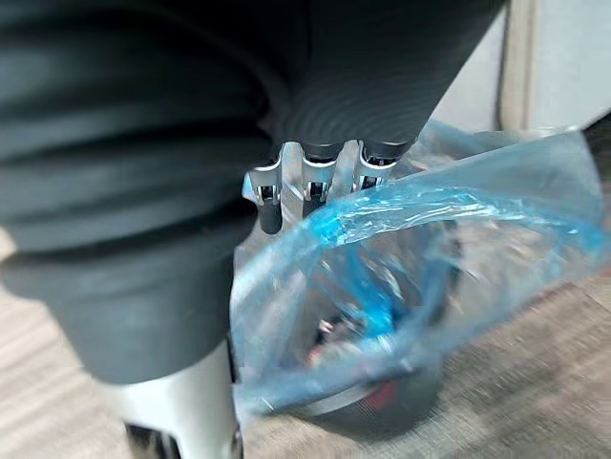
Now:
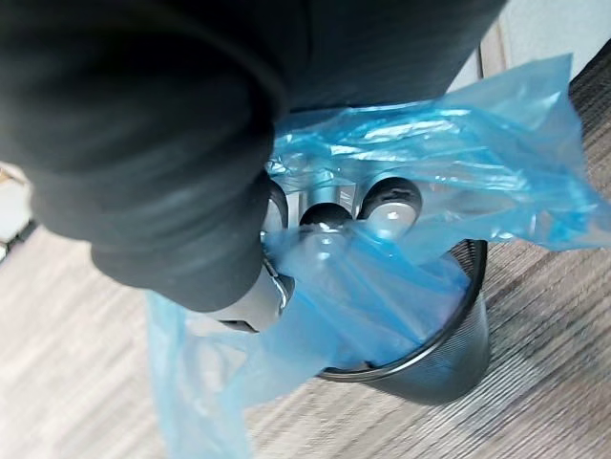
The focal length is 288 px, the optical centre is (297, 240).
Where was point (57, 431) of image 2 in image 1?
out of view
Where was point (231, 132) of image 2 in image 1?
on the gripper
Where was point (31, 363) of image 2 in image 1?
out of view
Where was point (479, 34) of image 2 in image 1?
on the gripper
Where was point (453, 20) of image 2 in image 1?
on the gripper
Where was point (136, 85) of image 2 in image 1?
on the gripper
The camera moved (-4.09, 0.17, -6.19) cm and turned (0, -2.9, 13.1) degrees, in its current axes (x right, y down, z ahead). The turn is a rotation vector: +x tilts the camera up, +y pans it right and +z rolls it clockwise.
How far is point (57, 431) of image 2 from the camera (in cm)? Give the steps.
In image 1: out of view, so can't triangulate
Depth: about 80.7 cm
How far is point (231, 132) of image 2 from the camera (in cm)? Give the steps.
In image 1: it moves with the camera, so can't triangulate
Depth: about 4.6 cm
